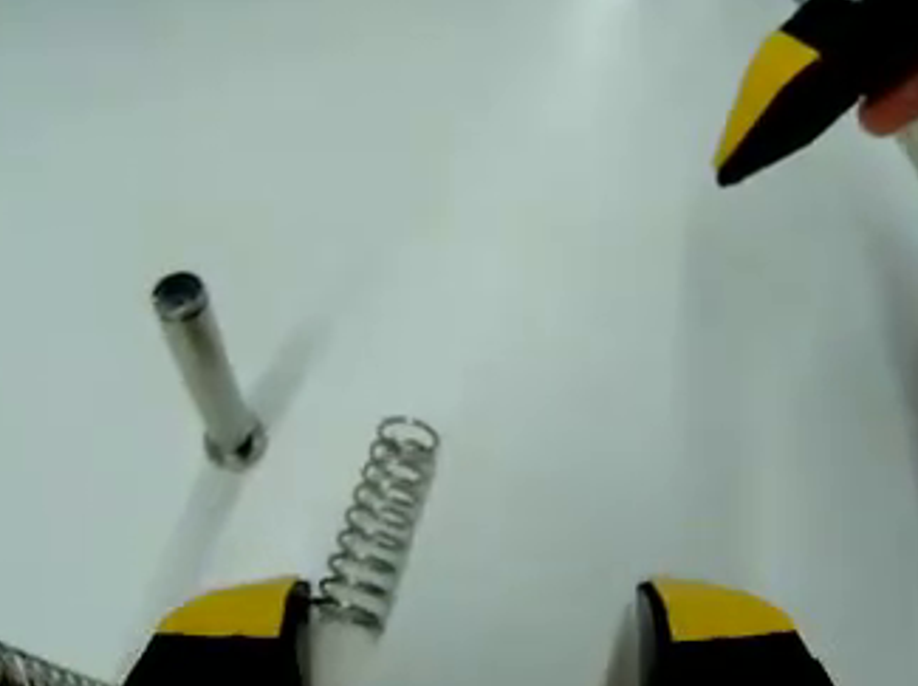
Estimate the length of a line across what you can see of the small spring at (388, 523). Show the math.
Physical size ≈ 1.6 cm
Endpoints: (349, 509), (413, 533)
Apparent size = √((413 − 349)² + (533 − 509)²) = 68 px
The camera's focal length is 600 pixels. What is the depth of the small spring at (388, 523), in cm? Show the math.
Distance = focal length × physical size / apparent size = 600 × 1.6 / 68 = 14.1 cm
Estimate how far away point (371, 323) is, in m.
0.180
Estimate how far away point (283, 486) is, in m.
0.140
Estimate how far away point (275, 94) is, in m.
0.281
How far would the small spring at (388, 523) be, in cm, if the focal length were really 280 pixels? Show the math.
Distance = focal length × physical size / apparent size = 280 × 1.6 / 68 = 6.6 cm
